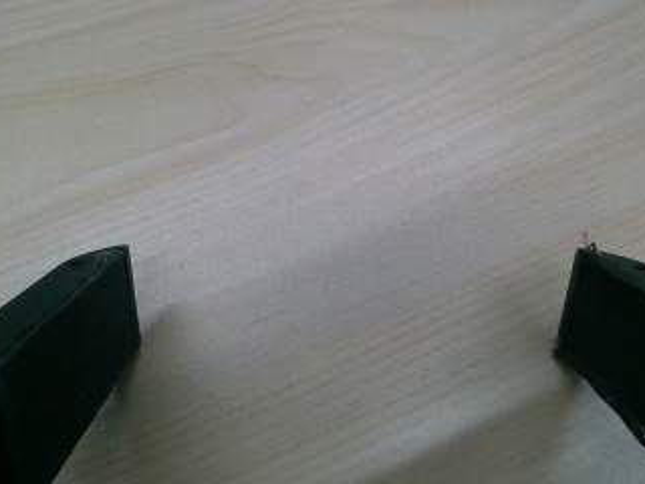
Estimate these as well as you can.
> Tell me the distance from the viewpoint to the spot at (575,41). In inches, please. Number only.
5.7
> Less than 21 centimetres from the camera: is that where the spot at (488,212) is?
yes
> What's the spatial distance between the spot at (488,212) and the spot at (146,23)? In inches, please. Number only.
5.0
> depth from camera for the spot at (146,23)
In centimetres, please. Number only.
14.6
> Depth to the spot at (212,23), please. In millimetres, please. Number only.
146
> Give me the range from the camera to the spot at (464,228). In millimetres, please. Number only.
113
